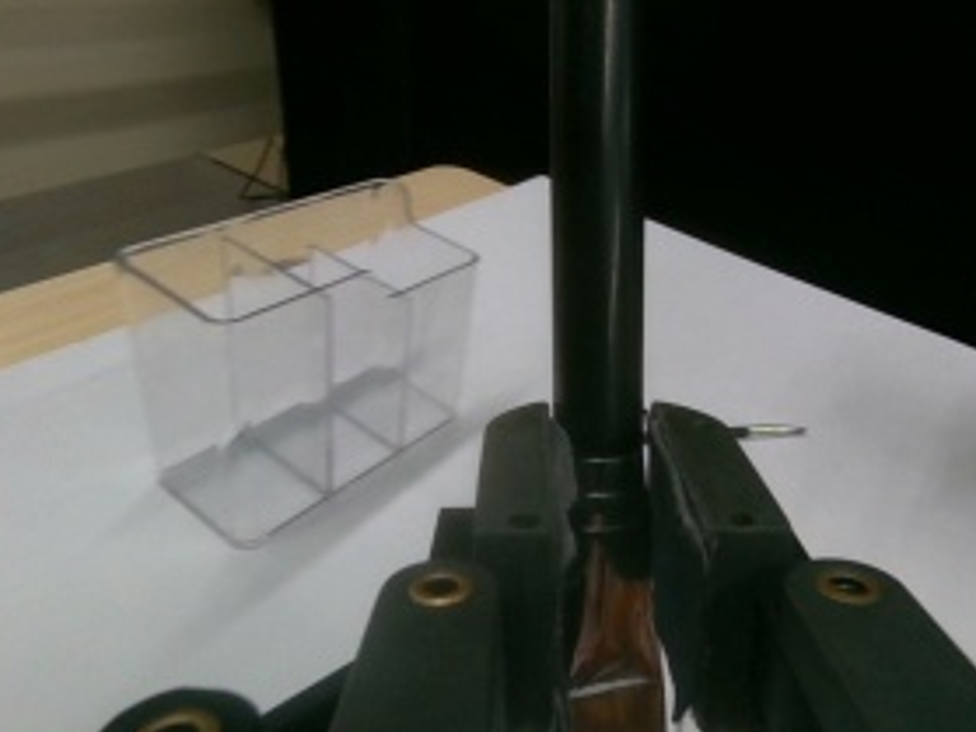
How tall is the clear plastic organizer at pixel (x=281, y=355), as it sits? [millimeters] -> 99 millimeters
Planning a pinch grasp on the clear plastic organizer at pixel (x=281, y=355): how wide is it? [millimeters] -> 129 millimeters
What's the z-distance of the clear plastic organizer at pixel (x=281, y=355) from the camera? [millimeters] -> 250 millimeters
